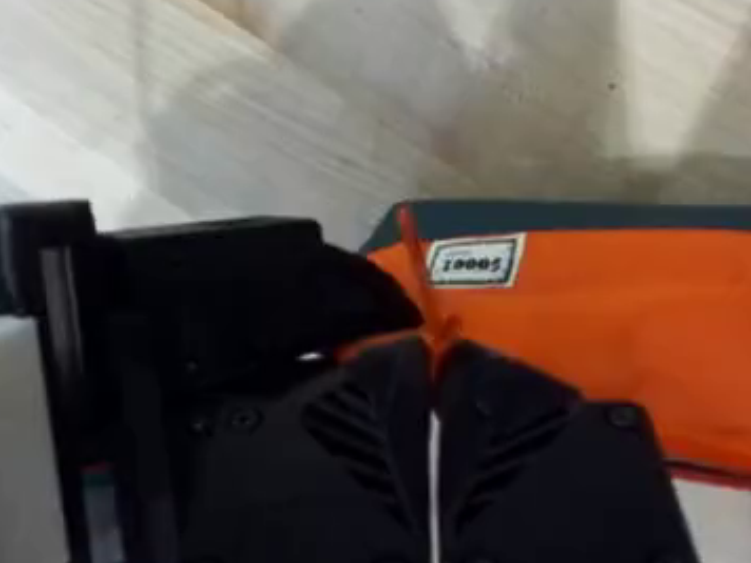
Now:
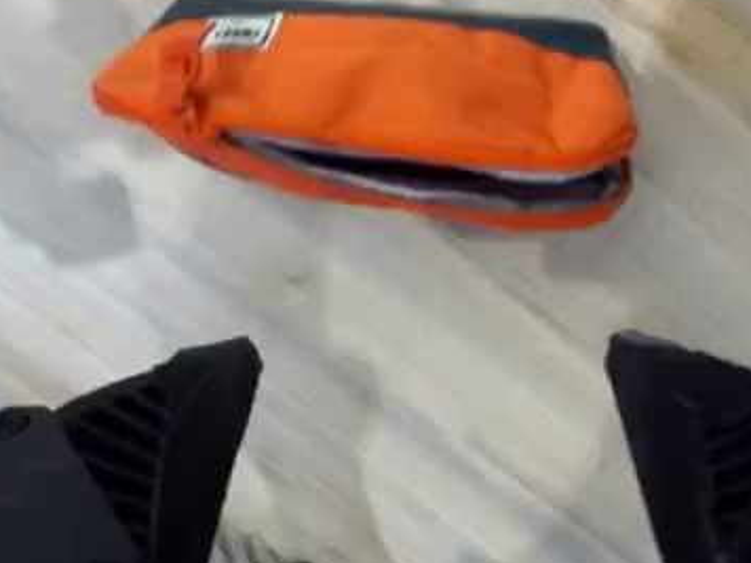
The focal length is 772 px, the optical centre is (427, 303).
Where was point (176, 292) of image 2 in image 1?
hidden
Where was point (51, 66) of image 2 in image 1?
hidden
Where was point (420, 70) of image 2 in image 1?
[735, 323]
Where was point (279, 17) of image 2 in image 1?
[521, 240]
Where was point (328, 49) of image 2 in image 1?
[597, 290]
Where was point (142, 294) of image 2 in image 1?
hidden
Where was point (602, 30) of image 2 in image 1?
out of view
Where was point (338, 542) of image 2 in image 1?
out of view
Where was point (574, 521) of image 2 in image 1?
out of view
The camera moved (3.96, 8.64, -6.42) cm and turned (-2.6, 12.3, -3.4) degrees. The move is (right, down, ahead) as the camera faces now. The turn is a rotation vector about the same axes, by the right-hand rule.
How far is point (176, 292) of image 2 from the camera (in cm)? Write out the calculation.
Match in image 1: hidden, so can't triangulate
Depth by eye: about 44.5 cm
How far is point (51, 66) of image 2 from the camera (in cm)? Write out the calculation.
Match in image 1: hidden, so can't triangulate
Depth by eye: about 39.9 cm
